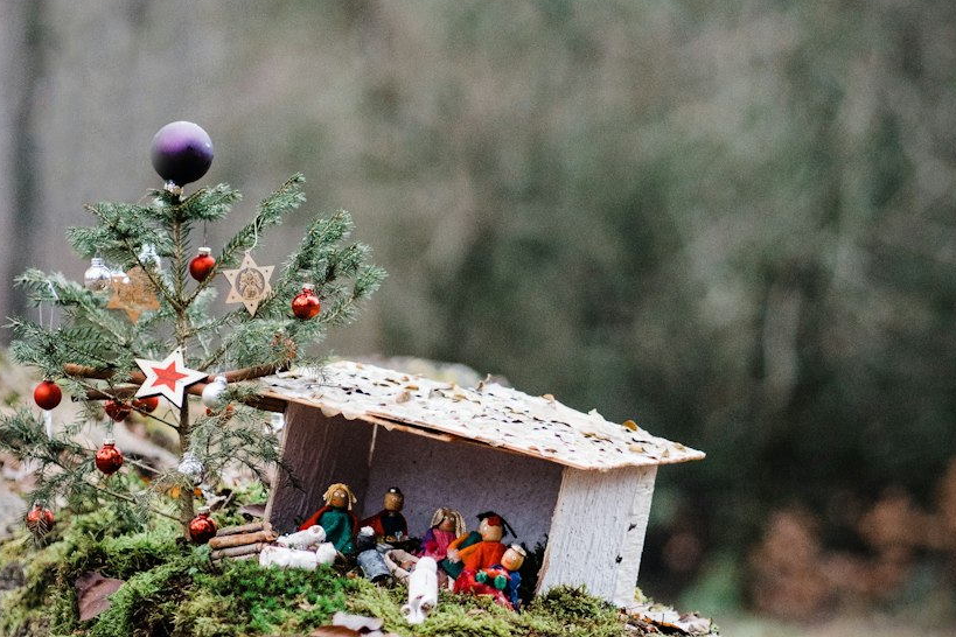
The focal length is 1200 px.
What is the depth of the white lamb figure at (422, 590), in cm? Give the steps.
Endpoints: (425, 556), (420, 625)
Physical span ≈ 19.4 cm
Span in pixels = sqrt((425 - 420)^2 + (625 - 556)^2) = 69 px
Distance = focal length * physical span / span in pixels = 1200 * 19.4 / 69 = 337.4 cm
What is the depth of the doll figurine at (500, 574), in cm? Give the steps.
Endpoints: (514, 545), (515, 610)
Physical span ≈ 19.5 cm
Span in pixels = sqrt((515 - 514)^2 + (610 - 545)^2) = 65 px
Distance = focal length * physical span / span in pixels = 1200 * 19.5 / 65 = 360.0 cm
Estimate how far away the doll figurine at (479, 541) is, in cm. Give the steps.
Endpoints: (505, 520), (450, 577)
Physical span ≈ 24.3 cm
Span in pixels = sqrt((505 - 450)^2 + (577 - 520)^2) = 79 px
Distance = focal length * physical span / span in pixels = 1200 * 24.3 / 79 = 369.1 cm
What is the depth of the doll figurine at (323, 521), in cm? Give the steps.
Endpoints: (278, 540), (357, 540)
Physical span ≈ 23.9 cm
Span in pixels = 357 - 278 = 79 px
Distance = focal length * physical span / span in pixels = 1200 * 23.9 / 79 = 363.0 cm
